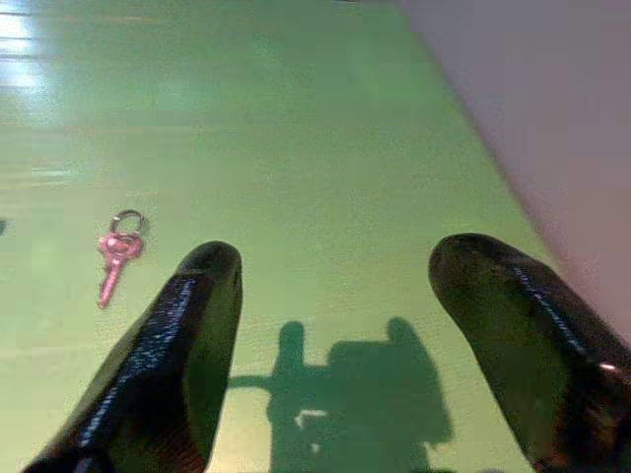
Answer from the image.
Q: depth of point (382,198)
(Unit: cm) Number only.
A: 29.1
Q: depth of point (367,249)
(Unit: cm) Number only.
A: 26.3
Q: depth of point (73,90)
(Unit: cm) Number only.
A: 33.1
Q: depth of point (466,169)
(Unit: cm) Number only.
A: 31.9
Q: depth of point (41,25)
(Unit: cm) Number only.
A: 38.1
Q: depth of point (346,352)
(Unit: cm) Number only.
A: 22.3
